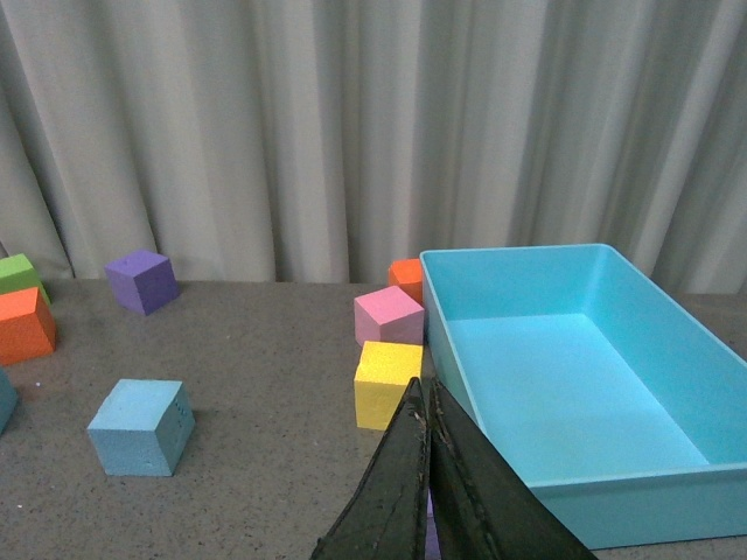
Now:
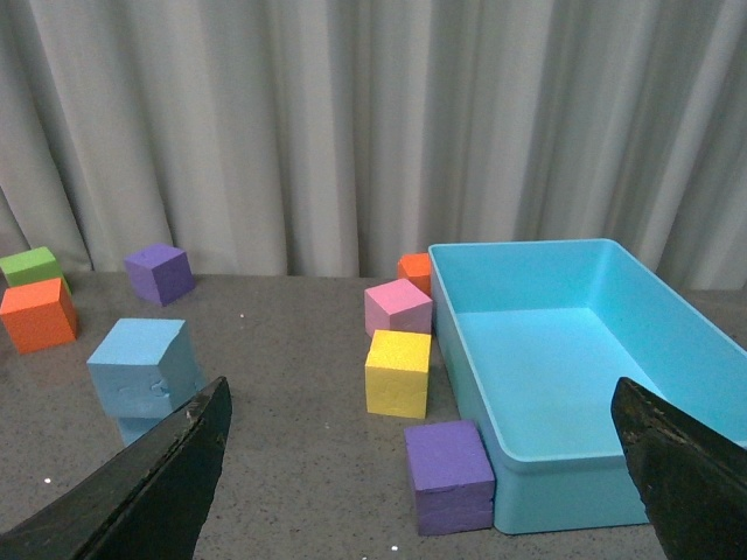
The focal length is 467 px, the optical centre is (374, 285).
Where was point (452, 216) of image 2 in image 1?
[444, 219]
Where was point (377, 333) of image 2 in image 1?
[367, 344]
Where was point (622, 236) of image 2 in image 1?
[618, 238]
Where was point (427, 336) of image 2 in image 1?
[419, 347]
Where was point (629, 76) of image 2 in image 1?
[624, 76]
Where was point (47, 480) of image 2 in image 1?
[19, 505]
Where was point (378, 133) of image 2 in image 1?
[367, 135]
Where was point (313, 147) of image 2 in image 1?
[300, 150]
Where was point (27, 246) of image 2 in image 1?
[4, 253]
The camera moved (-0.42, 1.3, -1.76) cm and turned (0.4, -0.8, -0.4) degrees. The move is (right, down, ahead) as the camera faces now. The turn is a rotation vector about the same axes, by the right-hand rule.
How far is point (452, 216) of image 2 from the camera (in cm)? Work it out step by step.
In image 1: (444, 219)
Lens distortion: small
With the camera's turn undone = (444, 219) rotated by (-0.4, 0.8, 0.4) degrees = (451, 223)
Disparity in y = 223 - 216 = 7 px, too small to triangulate
Depth ~ 72.8 cm
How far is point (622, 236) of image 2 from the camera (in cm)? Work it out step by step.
In image 1: (618, 238)
Lens distortion: small
With the camera's turn undone = (618, 238) rotated by (-0.4, 0.8, 0.4) degrees = (627, 243)
Disparity in y = 243 - 236 = 7 px, too small to triangulate
Depth ~ 70.3 cm
